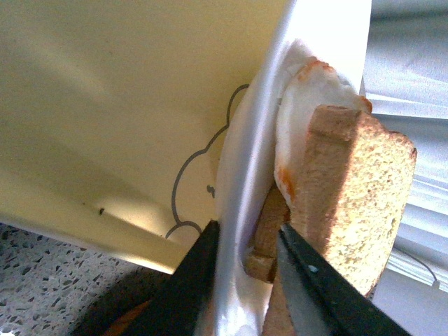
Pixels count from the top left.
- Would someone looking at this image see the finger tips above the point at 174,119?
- No.
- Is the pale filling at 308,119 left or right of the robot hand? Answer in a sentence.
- To center on the pale filling at 308,119, the arm must translate right.
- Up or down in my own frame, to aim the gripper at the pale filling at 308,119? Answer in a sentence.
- In the end effector's frame, the vertical direction toward the pale filling at 308,119 is up.
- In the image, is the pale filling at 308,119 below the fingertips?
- No.
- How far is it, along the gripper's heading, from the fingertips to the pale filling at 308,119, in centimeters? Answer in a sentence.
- Moving straight along its axis, the tool tip reaches the level of the pale filling at 308,119 after 3.0 centimeters.
